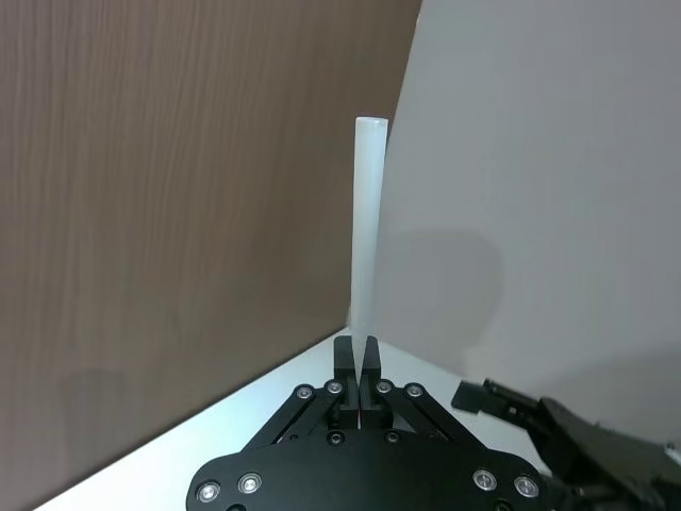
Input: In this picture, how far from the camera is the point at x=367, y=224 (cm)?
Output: Approx. 14.7cm
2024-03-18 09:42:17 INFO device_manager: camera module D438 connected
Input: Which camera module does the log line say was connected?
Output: Camera module D438.
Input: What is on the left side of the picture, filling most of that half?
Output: It is a brown panel or surface with a wood-grain pattern.
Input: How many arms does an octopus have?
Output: An octopus has eight arms.
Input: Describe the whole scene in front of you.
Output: A black gripper with silver screws reaches in from the bottom of the view, with a slim, whitish, tube-like object standing upright at its fingertips. Behind it are a brown wood-grain surface on the left and a plain pale grey surface on the right, with a bright white surface below. Another black mechanical part is visible at the lower right.
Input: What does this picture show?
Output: It shows a black robot gripper with a long, pale, tube-shaped object at its fingertips, in front of brown wood-grain and grey surfaces.
